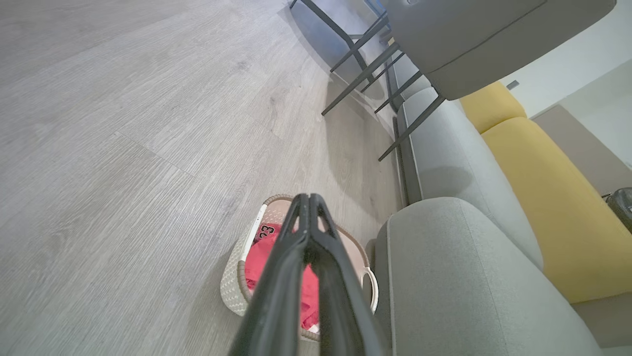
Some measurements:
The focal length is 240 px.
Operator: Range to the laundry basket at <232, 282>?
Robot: About 404 millimetres
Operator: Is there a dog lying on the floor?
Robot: No, there isn't.
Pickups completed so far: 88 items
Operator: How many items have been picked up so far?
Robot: 88 items
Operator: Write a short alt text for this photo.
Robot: A gripper reaches over a basket holding red fabric, beside a grey and yellow sofa on a wood-look floor.
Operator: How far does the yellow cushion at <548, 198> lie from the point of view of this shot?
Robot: About 1279 millimetres
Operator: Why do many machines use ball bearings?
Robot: They reduce friction between moving parts so that shafts and wheels turn smoothly.
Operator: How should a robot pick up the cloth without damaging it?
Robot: Pinch a loose fold gently and lift it slowly so it doesn't snag or stretch.
